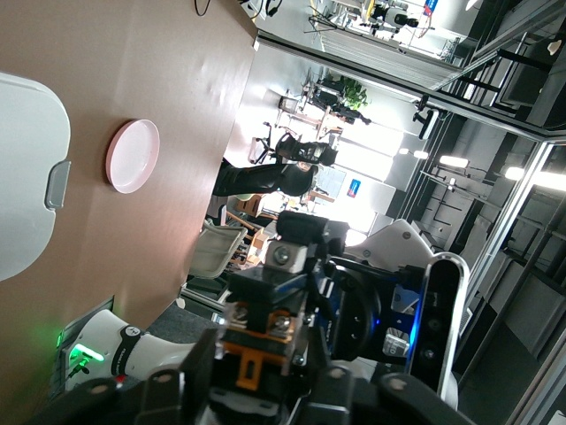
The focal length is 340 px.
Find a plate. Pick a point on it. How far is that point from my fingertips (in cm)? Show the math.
Where the fingertips would meet: pixel (264, 346), depth ≈ 16.4 cm
Plate: pixel (133, 154), depth ≈ 84.0 cm
Forward = object depth − fingertip depth = 84.0 − 16.4 = 67.6 cm
Right of the fingertips ≈ -36.6 cm
Down from the fingertips ≈ -21.5 cm
Distance = √(forward² + right² + down²) = √(67.6² + (-36.6)² + (-21.5)²) = 79.8 cm
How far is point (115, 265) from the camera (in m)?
0.964
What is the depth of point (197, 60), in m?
0.994
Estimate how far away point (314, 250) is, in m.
0.160
